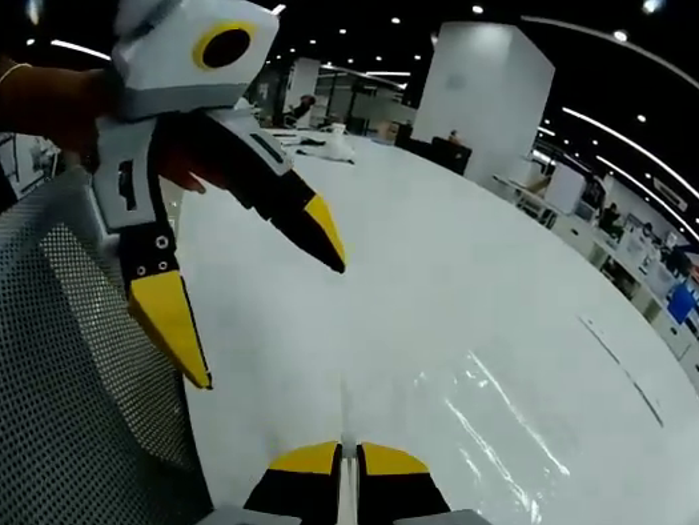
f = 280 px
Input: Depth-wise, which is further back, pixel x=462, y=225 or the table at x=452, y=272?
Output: I'd go with pixel x=462, y=225.
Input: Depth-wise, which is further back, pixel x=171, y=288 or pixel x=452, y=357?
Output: I'd go with pixel x=452, y=357.
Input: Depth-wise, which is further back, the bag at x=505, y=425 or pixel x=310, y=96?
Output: I'd go with pixel x=310, y=96.
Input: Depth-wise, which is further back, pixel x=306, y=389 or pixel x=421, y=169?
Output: I'd go with pixel x=421, y=169.
